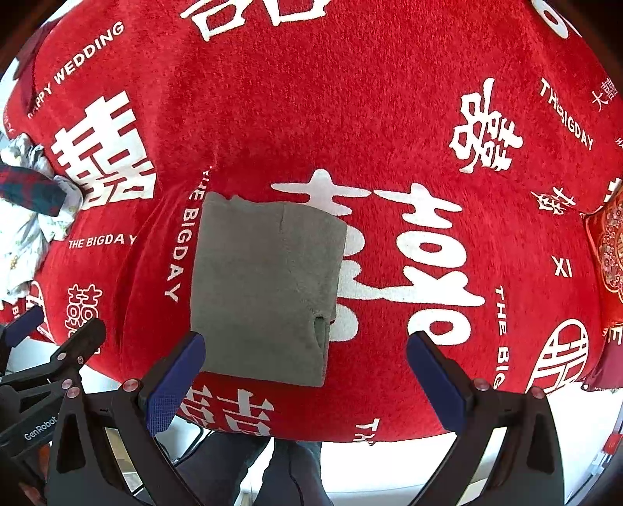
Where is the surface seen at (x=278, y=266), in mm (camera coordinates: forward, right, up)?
(339, -37, 0)

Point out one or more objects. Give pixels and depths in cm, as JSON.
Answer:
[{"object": "red wedding-print cloth", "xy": [351, 97], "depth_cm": 29.9}]

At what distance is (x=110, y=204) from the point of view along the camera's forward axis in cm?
49.1

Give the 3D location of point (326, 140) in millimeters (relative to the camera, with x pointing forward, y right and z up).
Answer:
(380, 38, 220)

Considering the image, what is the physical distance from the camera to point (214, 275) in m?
0.34

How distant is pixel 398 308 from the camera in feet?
1.16

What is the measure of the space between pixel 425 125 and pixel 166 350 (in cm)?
59.9

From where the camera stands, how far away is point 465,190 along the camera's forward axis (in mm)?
427

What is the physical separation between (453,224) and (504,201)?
0.22m

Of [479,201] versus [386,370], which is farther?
[479,201]

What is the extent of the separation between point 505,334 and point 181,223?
68.6cm

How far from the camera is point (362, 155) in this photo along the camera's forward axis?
1.329ft

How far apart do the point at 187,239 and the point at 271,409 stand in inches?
13.50

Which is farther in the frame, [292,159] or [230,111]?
[292,159]

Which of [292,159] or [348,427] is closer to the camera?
[348,427]

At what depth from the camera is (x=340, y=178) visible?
440 mm

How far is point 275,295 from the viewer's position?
1.067 ft

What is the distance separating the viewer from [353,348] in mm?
343
